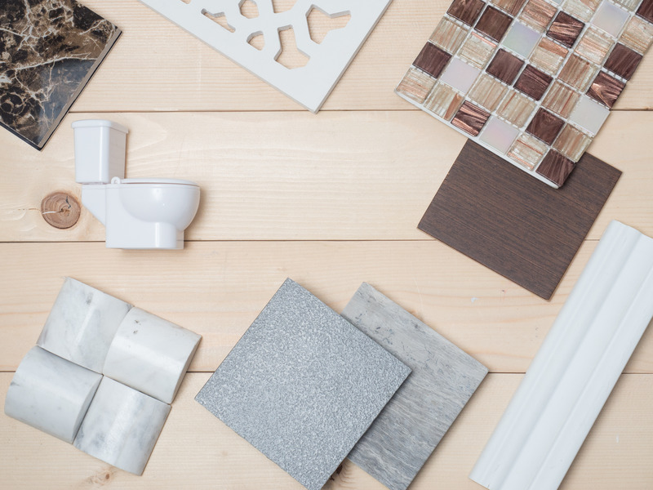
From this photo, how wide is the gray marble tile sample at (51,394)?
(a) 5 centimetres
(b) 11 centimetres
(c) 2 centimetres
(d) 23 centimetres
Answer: a
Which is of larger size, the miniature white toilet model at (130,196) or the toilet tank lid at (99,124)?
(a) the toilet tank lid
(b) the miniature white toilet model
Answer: b
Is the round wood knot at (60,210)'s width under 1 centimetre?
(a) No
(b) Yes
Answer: a
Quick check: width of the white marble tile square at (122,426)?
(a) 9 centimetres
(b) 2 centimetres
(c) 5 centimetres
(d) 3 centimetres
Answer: c
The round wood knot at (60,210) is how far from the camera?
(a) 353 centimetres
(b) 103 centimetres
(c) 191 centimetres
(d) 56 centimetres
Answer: d
